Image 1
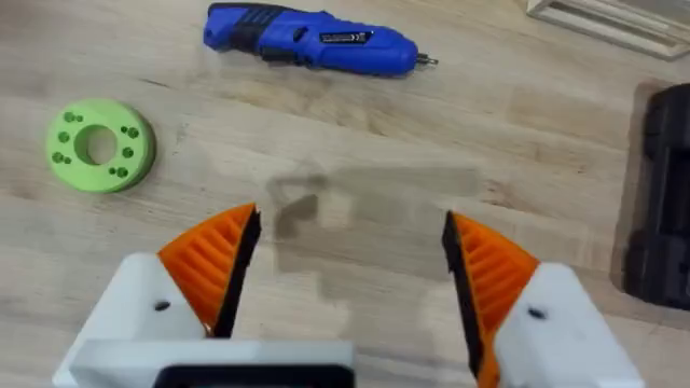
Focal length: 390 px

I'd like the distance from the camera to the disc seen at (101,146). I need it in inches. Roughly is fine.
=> Roughly 15 inches from the viewpoint.
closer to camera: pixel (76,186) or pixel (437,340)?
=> Pretty sure it's pixel (76,186).
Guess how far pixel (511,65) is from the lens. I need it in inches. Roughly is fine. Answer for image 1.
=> It's roughly 17 inches from the lens.
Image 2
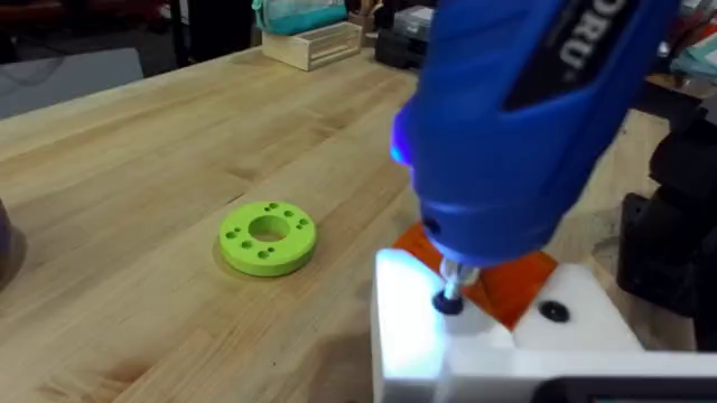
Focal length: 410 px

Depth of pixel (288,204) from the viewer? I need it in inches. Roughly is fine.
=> 16 inches from the camera.
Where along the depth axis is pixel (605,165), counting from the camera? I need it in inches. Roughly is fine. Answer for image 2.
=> Somewhere near 25 inches.
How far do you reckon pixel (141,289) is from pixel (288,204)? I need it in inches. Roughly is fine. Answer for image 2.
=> 6 inches or so.
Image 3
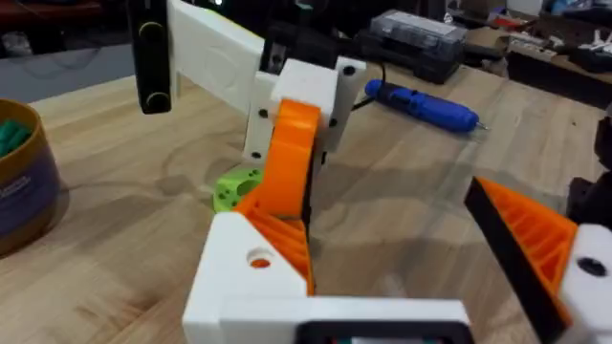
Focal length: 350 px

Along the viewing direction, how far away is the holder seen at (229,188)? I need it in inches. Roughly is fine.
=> I'd say 15 inches.
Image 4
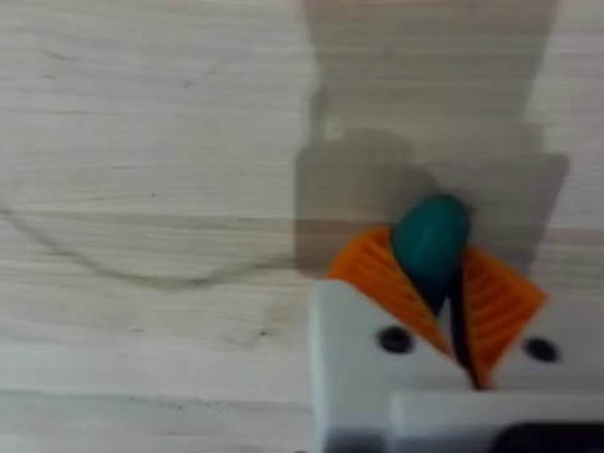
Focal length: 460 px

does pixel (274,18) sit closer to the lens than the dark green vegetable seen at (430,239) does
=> Yes
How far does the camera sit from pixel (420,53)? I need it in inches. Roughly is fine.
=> Somewhere near 6 inches.
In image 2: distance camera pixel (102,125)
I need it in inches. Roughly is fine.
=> Somewhere near 20 inches.
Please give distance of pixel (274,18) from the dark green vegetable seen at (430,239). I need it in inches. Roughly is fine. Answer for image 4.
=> 4 inches or so.
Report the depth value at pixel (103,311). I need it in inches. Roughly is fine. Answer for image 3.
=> I'd say 11 inches.
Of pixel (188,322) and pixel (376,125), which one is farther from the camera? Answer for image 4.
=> Pixel (188,322) is the more distant one.
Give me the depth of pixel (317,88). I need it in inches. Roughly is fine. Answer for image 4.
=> Approximately 6 inches.
